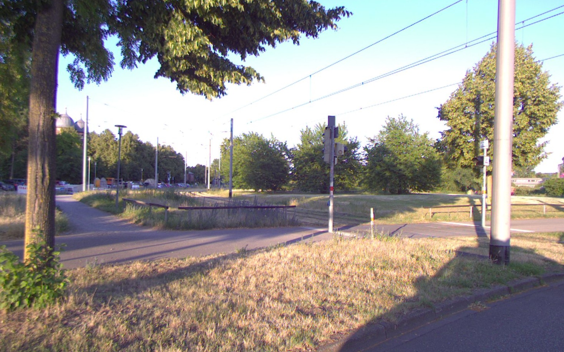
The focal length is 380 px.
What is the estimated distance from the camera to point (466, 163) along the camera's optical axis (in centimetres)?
2374

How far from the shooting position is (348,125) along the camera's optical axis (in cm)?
5312

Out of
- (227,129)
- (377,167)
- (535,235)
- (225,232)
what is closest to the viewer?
(225,232)

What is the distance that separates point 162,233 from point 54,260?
163 inches

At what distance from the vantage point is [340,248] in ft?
27.6

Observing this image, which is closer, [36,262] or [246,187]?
[36,262]

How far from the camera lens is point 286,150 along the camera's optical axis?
5312cm

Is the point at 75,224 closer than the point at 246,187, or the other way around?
the point at 75,224

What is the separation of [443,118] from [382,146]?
2512 centimetres

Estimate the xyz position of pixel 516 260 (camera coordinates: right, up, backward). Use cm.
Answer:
(438, -154, -730)

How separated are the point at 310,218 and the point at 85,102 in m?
29.3

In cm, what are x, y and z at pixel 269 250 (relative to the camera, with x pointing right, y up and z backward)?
(-28, -159, -841)

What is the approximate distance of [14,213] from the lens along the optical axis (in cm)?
1200

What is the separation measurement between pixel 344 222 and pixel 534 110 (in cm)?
1326

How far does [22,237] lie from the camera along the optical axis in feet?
29.0

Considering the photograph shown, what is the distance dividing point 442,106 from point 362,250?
17.7m

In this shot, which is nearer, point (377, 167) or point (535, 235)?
point (535, 235)

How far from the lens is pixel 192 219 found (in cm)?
1259

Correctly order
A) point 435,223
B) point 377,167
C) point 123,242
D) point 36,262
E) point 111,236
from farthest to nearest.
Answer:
point 377,167 > point 435,223 > point 111,236 > point 123,242 > point 36,262

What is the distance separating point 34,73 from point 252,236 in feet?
24.5

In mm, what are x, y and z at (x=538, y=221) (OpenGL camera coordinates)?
(11663, -2005, -17829)

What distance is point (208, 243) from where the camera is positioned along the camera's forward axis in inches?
369

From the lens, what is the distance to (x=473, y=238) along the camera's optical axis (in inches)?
462
